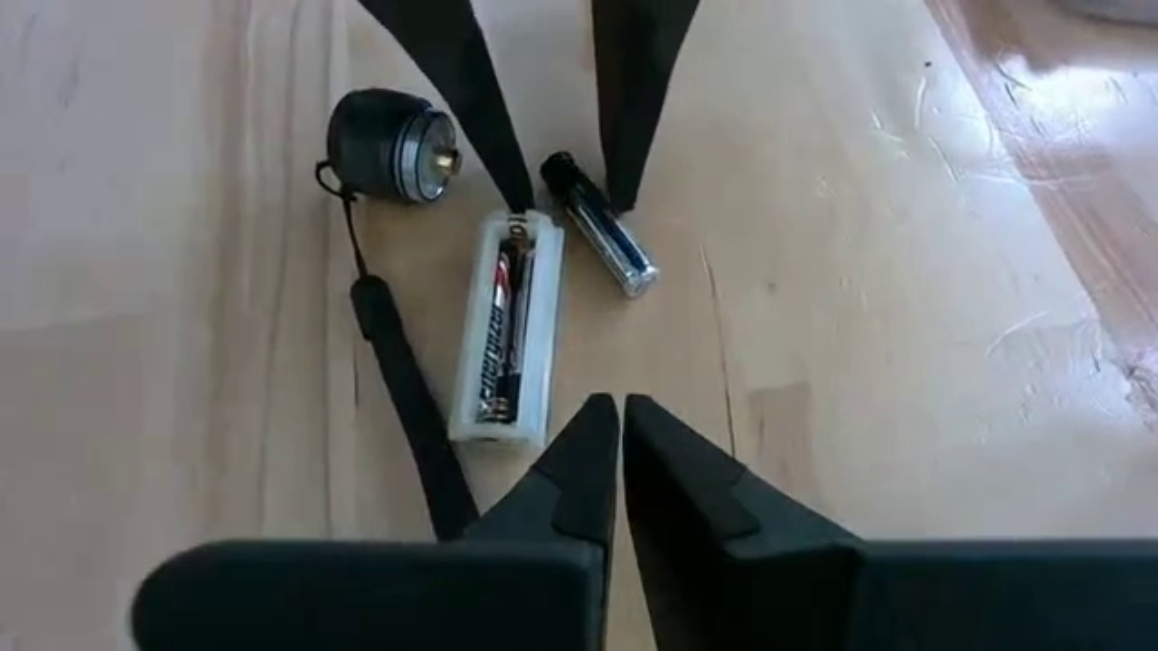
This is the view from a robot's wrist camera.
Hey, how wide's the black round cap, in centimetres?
Width-wise, the black round cap comes in at 3.2 cm.
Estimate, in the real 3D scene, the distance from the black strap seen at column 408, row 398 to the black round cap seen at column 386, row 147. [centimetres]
distance from the black strap to the black round cap is roughly 6.1 cm
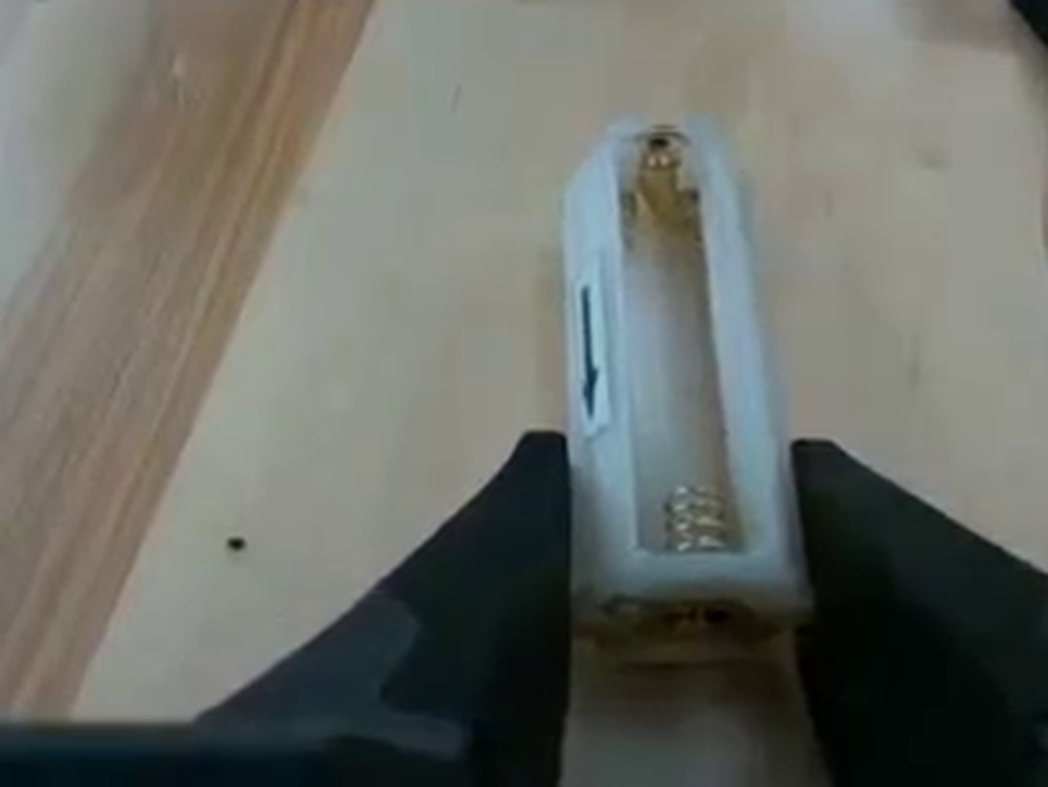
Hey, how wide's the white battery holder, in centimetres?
Width-wise, the white battery holder comes in at 2.0 cm.
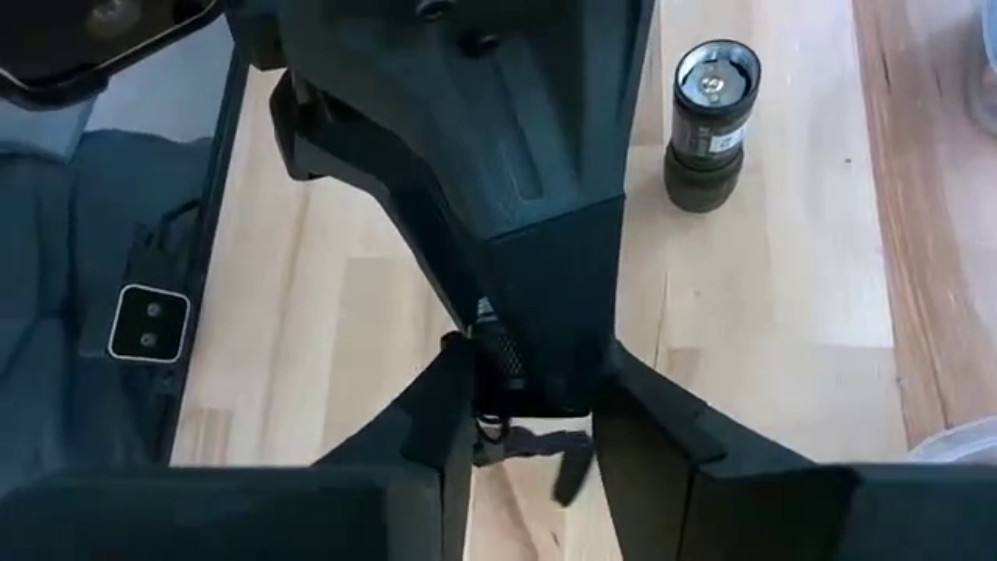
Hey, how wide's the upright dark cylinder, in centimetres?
Width-wise, the upright dark cylinder comes in at 2.8 cm.
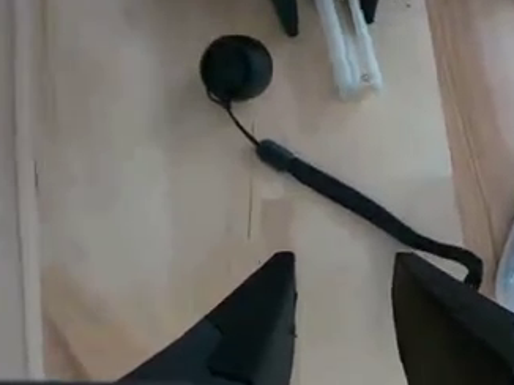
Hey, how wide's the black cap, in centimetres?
Width-wise, the black cap comes in at 2.9 cm.
